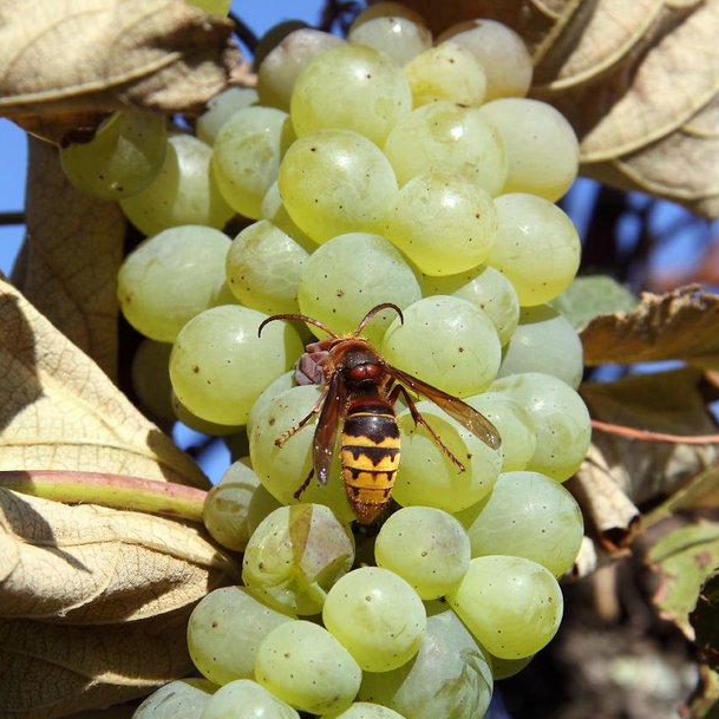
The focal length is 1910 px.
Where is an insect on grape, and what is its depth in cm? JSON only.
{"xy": [365, 413], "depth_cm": 26.1}
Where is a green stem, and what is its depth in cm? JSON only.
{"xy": [103, 491], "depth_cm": 28.1}
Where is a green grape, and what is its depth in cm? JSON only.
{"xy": [438, 684], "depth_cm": 25.7}
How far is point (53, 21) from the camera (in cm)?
25.1
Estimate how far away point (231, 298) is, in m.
0.289
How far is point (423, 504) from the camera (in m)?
0.268
